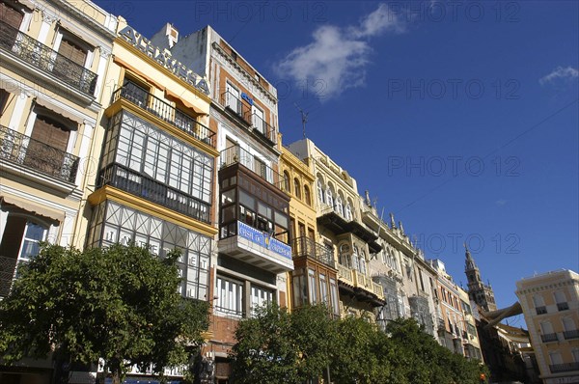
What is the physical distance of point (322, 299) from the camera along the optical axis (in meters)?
22.7

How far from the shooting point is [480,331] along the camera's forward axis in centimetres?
5972

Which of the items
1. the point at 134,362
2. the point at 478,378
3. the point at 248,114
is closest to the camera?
the point at 134,362

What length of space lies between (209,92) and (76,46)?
645cm

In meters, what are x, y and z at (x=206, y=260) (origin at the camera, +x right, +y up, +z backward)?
(-3.01, -2.52, -17.09)

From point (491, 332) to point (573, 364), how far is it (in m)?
12.6

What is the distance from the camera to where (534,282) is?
194 feet

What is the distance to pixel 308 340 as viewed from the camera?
1494 centimetres

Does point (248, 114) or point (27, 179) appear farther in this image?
point (248, 114)

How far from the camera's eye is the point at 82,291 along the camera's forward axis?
9.59m

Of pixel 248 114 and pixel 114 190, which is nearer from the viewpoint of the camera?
pixel 114 190

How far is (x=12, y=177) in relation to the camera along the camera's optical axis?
13.0 m

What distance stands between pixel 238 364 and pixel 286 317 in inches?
81.0

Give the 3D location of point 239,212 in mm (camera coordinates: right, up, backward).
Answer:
(-2092, -873, -19734)

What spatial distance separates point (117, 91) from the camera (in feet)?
55.5

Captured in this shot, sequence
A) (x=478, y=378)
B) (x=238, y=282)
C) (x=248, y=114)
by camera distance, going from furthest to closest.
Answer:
(x=478, y=378), (x=248, y=114), (x=238, y=282)

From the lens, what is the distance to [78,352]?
9781 mm

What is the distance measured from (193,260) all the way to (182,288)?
1.26 metres

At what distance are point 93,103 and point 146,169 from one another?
9.43ft

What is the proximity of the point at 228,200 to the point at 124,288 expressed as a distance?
1019cm

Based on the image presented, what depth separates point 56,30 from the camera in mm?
16172

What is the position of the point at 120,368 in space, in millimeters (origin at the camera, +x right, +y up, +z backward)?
(-3606, -3750, -9984)

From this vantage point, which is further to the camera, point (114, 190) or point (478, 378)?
point (478, 378)
